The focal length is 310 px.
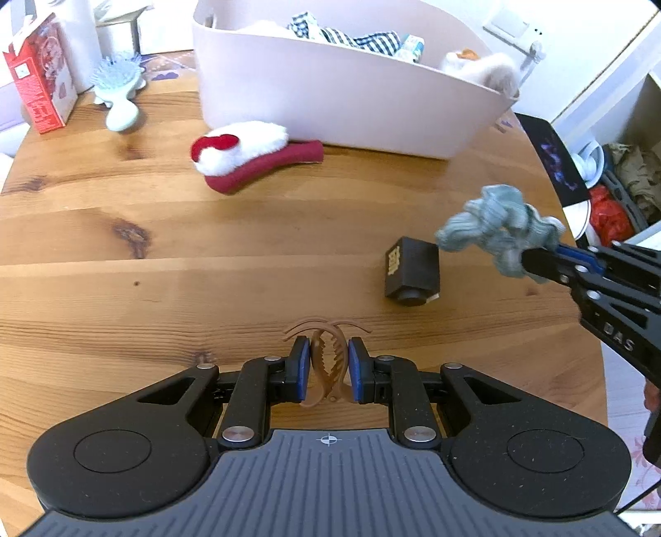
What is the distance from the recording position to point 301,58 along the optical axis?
15.3 cm

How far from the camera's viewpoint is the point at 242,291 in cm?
22.6

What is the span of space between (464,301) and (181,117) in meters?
0.334

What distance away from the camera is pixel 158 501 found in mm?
39

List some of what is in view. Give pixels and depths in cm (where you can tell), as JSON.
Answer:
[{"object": "wooden table", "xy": [165, 256], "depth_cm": 21.3}, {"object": "small black box", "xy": [411, 271], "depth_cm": 21.9}, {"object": "scrunchie", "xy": [496, 231]}, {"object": "light blue hairbrush", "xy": [118, 87], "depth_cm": 20.9}]

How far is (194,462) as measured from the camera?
0.170 ft

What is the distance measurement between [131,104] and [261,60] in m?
0.164

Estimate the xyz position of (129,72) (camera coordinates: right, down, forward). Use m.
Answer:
(-0.227, -0.242, 0.217)

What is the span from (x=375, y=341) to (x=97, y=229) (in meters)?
0.242

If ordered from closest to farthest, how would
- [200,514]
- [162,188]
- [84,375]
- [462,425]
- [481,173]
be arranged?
1. [200,514]
2. [462,425]
3. [84,375]
4. [162,188]
5. [481,173]

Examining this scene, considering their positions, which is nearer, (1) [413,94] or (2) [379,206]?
(1) [413,94]

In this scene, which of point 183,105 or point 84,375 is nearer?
point 84,375

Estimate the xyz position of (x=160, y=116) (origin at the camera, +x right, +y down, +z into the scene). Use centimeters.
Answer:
(-17.9, -17.9, 24.1)

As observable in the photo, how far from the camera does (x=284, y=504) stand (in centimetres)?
4.4

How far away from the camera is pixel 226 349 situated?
0.211m

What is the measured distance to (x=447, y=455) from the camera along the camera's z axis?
5.9cm

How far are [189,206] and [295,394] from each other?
0.656 ft

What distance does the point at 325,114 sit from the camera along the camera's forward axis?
0.694 ft
